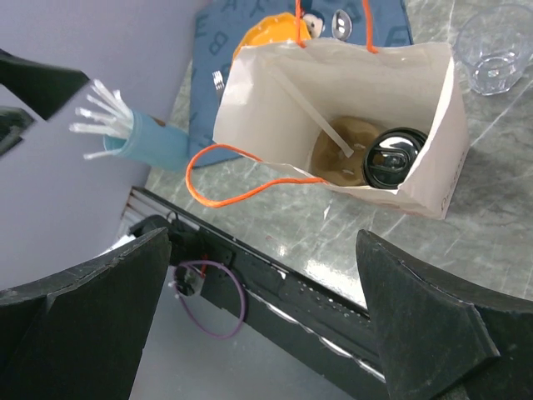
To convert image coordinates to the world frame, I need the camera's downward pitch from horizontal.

55°

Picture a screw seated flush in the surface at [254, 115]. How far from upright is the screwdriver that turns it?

82°

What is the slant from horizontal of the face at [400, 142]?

9°

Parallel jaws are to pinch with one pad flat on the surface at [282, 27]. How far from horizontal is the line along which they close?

75°

